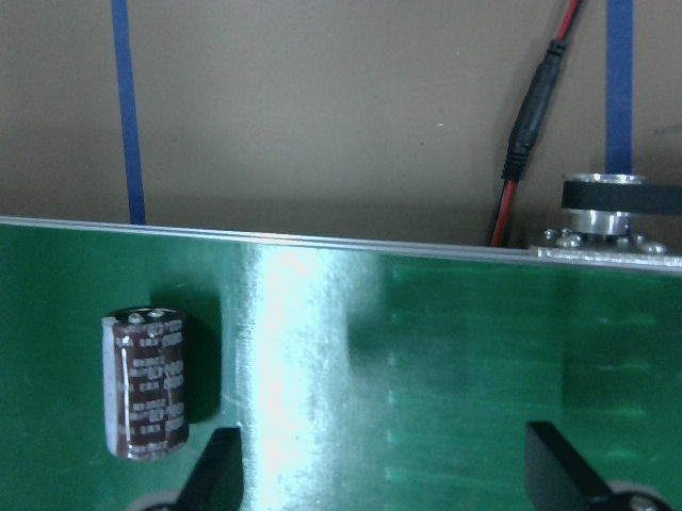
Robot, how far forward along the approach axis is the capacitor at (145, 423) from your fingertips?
3.2 cm
